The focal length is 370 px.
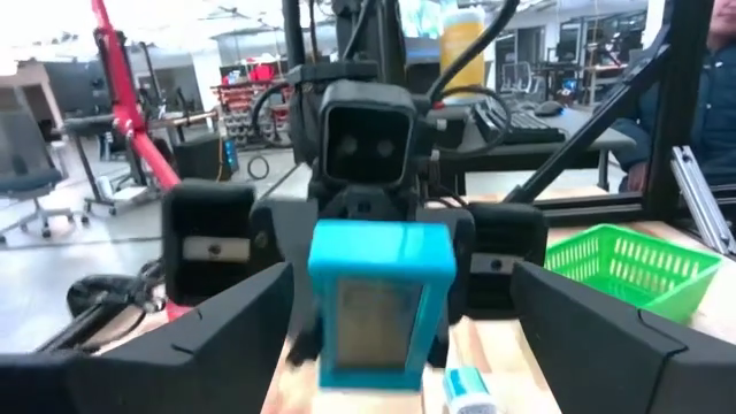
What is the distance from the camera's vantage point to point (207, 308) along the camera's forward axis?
0.243ft

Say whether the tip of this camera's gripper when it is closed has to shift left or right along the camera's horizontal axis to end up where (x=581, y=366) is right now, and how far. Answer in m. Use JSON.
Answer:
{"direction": "right", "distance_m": 0.034}

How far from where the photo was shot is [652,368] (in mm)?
61

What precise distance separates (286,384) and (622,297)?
349 mm

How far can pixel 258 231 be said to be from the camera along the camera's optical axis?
157 mm

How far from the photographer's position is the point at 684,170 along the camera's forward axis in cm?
48.9

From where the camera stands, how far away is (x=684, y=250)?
34.9 cm

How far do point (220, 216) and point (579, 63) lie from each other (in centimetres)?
449.4

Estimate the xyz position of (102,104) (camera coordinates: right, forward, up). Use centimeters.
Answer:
(-256.9, 352.5, 101.7)

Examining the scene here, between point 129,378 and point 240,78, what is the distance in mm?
5002

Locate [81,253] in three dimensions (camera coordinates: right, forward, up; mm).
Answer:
(-2338, 2966, -348)

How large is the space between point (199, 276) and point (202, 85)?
504.4cm

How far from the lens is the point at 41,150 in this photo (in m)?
3.36

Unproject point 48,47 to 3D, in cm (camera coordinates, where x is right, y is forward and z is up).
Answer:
(-360.1, 411.7, 181.6)

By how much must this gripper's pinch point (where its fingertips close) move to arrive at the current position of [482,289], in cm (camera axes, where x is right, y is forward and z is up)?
(4.8, 8.7, -2.3)

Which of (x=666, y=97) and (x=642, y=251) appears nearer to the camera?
(x=642, y=251)

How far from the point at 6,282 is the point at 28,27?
10.282 ft

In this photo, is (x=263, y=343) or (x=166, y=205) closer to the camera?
(x=263, y=343)

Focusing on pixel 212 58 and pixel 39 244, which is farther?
pixel 212 58

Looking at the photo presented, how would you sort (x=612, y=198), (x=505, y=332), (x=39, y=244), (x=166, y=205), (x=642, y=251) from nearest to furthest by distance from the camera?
(x=166, y=205) → (x=505, y=332) → (x=642, y=251) → (x=612, y=198) → (x=39, y=244)

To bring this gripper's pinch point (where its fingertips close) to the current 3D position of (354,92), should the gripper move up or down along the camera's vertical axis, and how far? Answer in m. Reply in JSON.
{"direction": "up", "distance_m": 0.075}

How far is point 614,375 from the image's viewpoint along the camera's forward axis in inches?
2.70

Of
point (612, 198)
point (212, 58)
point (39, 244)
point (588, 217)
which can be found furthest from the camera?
point (212, 58)

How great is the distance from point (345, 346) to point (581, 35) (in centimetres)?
455.7

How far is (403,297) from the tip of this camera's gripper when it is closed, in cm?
2.0

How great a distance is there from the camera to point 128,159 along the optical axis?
14.211 feet

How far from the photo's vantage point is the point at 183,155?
12.686 feet
